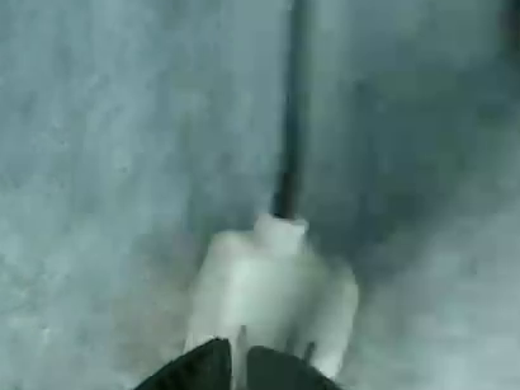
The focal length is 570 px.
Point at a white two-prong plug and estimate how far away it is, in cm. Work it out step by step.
Position in the image: (272, 283)
Edges: (197, 275), (357, 306)
Span in the image = √((357 − 197)² + (306 − 275)²) = 163 px
Real span ≈ 3.2 cm
Depth = focal length × real span ÷ span in the image = 570 × 3.2 ÷ 163 = 11.2 cm
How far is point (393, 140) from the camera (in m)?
0.10
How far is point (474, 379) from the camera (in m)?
0.12
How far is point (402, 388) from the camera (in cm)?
12.0
